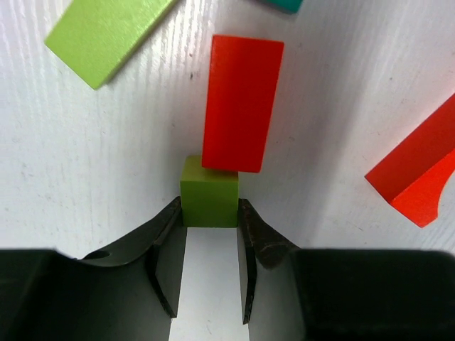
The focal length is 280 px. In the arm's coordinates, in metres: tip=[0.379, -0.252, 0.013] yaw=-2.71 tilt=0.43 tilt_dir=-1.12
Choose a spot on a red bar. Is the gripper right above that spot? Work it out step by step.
Red bar: at (242, 102)
Going straight down, the gripper lands at: (212, 204)
Gap right in the picture ≈ 0.013 m
Gap up in the picture ≈ 0.060 m
Picture right, in the arm's axes = (cos(yaw), sin(yaw)) = (cos(-2.71), sin(-2.71)) = (-0.908, -0.418)
Picture up, in the arm's axes = (-sin(yaw), cos(yaw)) = (0.418, -0.908)
Move = gap right · picture right + gap up · picture up = 0.013 · (-0.908, -0.418) + 0.060 · (0.418, -0.908) = (0.013, -0.060) m
Goal = tip + move = (0.379, -0.252) + (0.013, -0.060) = (0.392, -0.312) m
Distance to move = √(0.013² + (-0.060)²) = 0.061 m
Lined up (within 0.02 m)? 0.061 ≥ 0.02, so no
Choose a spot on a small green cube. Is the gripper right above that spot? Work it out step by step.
Small green cube: at (207, 195)
Going straight down, the gripper lands at: (212, 204)
Gap right in the picture ≈ 0.000 m
Gap up in the picture ≈ 0.019 m
Picture right, in the arm's axes = (cos(yaw), sin(yaw)) = (cos(-2.71), sin(-2.71)) = (-0.908, -0.418)
Picture up, in the arm's axes = (-sin(yaw), cos(yaw)) = (0.418, -0.908)
Move = gap right · picture right + gap up · picture up = 0.000 · (-0.908, -0.418) + 0.019 · (0.418, -0.908) = (0.008, -0.017) m
Goal = tip + move = (0.379, -0.252) + (0.008, -0.017) = (0.387, -0.269) m
Distance to move = √(0.008² + (-0.017)²) = 0.019 m
Lined up (within 0.02 m)? 0.019 < 0.02, so yes
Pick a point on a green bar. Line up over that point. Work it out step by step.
Green bar: at (107, 35)
Going straight down, the gripper lands at: (212, 204)
Gap right in the picture ≈ -0.037 m
Gap up in the picture ≈ 0.082 m
Picture right, in the arm's axes = (cos(yaw), sin(yaw)) = (cos(-2.71), sin(-2.71)) = (-0.908, -0.418)
Picture up, in the arm's axes = (-sin(yaw), cos(yaw)) = (0.418, -0.908)
Move = gap right · picture right + gap up · picture up = -0.037 · (-0.908, -0.418) + 0.082 · (0.418, -0.908) = (0.068, -0.059) m
Goal = tip + move = (0.379, -0.252) + (0.068, -0.059) = (0.447, -0.311) m
Distance to move = √(0.068² + (-0.059)²) = 0.090 m
Lined up before the move (within 0.02 m)? 0.090 ≥ 0.02, so no
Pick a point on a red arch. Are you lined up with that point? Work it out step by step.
Red arch: at (416, 177)
Going straight down, the gripper lands at: (212, 204)
Gap right in the picture ≈ 0.087 m
Gap up in the picture ≈ 0.028 m
Picture right, in the arm's axes = (cos(yaw), sin(yaw)) = (cos(-2.71), sin(-2.71)) = (-0.908, -0.418)
Picture up, in the arm's axes = (-sin(yaw), cos(yaw)) = (0.418, -0.908)
Move = gap right · picture right + gap up · picture up = 0.087 · (-0.908, -0.418) + 0.028 · (0.418, -0.908) = (-0.067, -0.062) m
Goal = tip + move = (0.379, -0.252) + (-0.067, -0.062) = (0.312, -0.314) m
Distance to move = √((-0.067)² + (-0.062)²) = 0.091 m
Lined up (within 0.02 m)? 0.091 ≥ 0.02, so no
